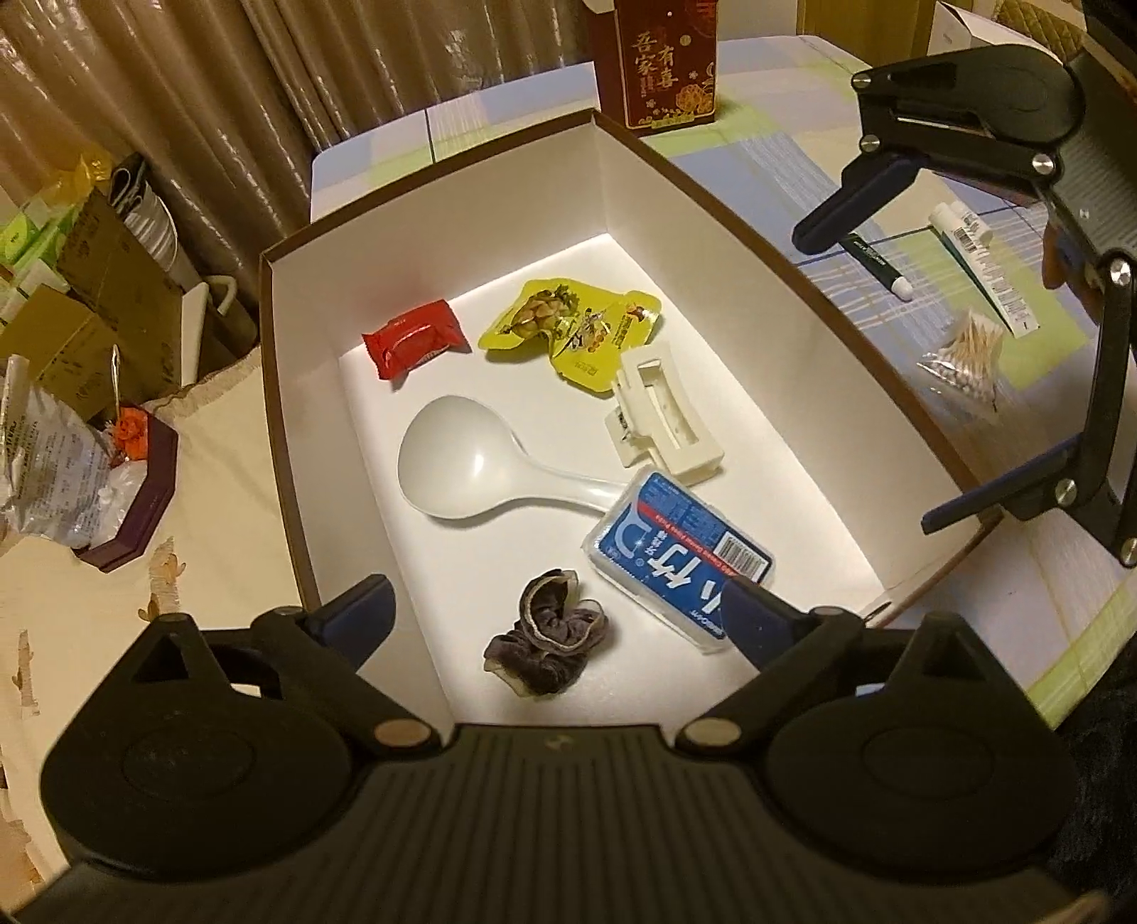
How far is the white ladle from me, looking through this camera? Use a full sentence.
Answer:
The z-distance from the camera to the white ladle is 12.5 in.
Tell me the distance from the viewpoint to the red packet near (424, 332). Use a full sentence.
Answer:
The image puts the red packet near (424, 332) at a depth of 14.3 in.
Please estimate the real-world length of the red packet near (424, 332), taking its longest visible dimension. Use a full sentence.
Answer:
The real-world length of the red packet near (424, 332) comes to approximately 2.7 in.
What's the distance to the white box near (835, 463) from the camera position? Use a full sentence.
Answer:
In camera coordinates, the white box near (835, 463) has a depth of 10.2 in.
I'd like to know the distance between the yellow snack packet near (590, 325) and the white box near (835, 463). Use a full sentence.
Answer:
The Euclidean distance from the yellow snack packet near (590, 325) to the white box near (835, 463) measures 7.2 in.
